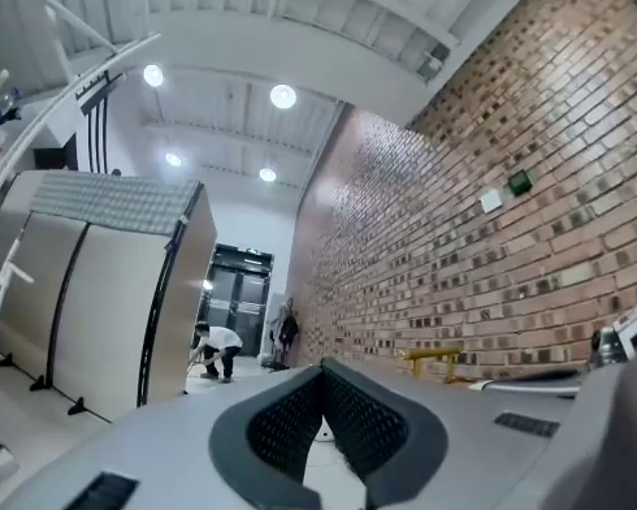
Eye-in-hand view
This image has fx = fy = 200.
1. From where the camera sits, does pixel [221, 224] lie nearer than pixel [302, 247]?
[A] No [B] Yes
A
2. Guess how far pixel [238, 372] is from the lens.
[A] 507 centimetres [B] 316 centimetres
B
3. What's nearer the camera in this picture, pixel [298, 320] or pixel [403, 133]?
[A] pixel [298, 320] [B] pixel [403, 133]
B
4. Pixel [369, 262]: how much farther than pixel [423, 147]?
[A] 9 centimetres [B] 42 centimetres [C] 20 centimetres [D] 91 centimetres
B
